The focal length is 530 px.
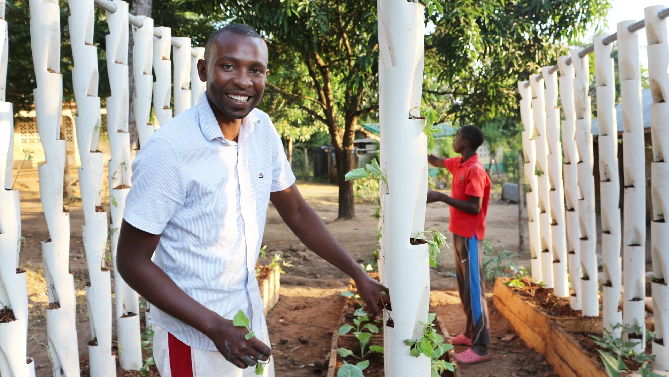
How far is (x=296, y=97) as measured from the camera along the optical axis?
1118 cm

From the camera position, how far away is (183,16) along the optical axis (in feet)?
32.5

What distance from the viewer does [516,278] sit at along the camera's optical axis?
5.77 m

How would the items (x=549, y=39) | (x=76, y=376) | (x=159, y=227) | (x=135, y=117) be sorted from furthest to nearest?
(x=549, y=39)
(x=135, y=117)
(x=76, y=376)
(x=159, y=227)

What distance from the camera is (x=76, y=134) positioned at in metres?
3.26

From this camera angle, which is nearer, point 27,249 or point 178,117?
point 178,117

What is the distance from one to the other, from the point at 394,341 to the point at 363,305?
133 inches

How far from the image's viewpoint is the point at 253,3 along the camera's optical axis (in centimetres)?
852

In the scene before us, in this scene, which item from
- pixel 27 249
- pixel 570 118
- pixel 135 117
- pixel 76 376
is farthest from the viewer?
pixel 27 249

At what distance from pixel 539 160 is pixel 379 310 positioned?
156 inches

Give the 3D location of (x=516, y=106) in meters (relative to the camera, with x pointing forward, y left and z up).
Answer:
(9.34, -3.19, 1.42)

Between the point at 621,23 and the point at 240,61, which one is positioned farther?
the point at 621,23

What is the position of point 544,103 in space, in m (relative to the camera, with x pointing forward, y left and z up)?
(5.28, -2.08, 0.84)

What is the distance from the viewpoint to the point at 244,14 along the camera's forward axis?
8.30 meters

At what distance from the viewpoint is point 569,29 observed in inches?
346

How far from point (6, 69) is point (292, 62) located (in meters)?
9.01

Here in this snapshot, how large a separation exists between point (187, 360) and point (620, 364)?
2.91 m

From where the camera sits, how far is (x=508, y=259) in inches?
319

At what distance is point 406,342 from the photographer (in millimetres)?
1630

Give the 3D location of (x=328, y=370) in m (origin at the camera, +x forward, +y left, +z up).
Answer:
(3.75, 0.05, -1.27)

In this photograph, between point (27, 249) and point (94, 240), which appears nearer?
point (94, 240)

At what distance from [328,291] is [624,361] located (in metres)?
3.49

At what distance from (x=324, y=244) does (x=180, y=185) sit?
0.64m
